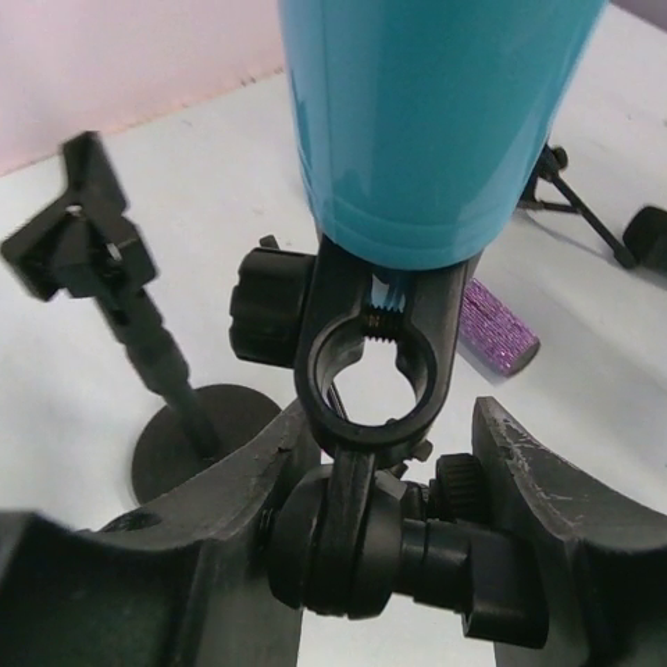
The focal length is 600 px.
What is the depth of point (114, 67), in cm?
60.8
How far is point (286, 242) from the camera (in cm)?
53.6
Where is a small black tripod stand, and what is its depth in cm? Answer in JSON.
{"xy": [77, 250], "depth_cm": 22.5}
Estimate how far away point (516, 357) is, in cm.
43.4
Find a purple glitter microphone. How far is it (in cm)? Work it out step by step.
Location: (499, 339)
Edges: (472, 351), (509, 311)
Span in the image = √((509 - 472)² + (351 - 311)²) = 54 px
Real span ≈ 4.0 cm
Depth = focal length · real span / span in the image = 600 · 4.0 / 54 = 44.4 cm
